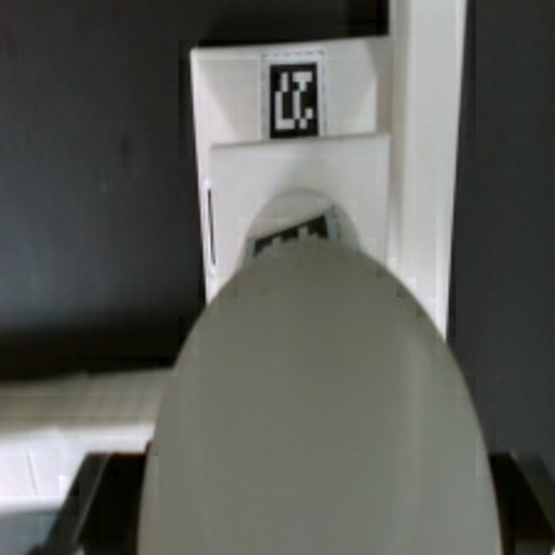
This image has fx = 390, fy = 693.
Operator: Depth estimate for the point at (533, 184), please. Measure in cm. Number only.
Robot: 19
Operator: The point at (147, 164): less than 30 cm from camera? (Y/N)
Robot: Y
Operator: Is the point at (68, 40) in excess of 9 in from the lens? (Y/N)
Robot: N
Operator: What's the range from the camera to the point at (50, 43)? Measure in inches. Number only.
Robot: 7
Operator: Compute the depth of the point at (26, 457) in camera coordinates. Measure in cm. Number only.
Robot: 17
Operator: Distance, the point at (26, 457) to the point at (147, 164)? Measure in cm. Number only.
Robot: 9
